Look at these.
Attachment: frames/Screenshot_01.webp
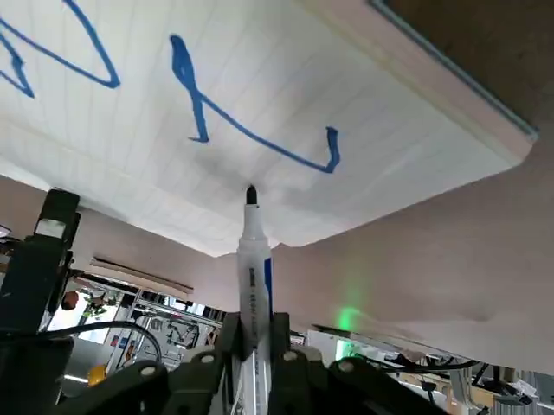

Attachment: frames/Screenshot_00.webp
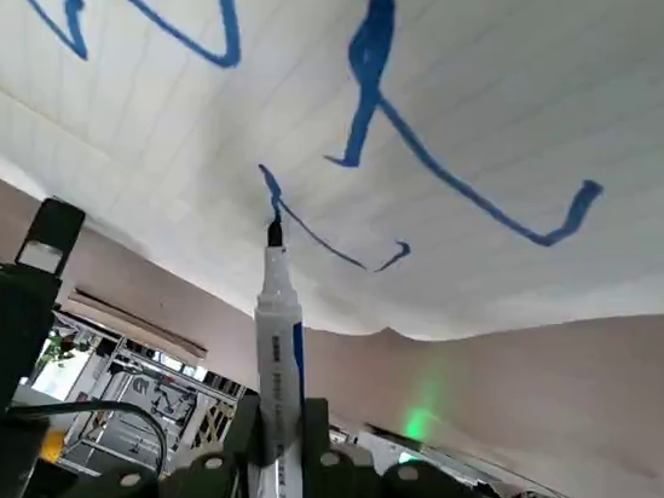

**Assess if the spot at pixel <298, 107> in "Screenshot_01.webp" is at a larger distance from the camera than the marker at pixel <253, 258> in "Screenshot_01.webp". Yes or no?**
No.

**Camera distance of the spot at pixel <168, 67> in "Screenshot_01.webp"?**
~0.092m.

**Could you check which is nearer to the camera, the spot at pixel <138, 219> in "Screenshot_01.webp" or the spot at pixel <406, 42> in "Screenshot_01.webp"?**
The spot at pixel <406, 42> in "Screenshot_01.webp".

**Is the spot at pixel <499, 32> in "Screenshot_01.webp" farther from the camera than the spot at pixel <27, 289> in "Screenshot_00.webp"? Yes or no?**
No.

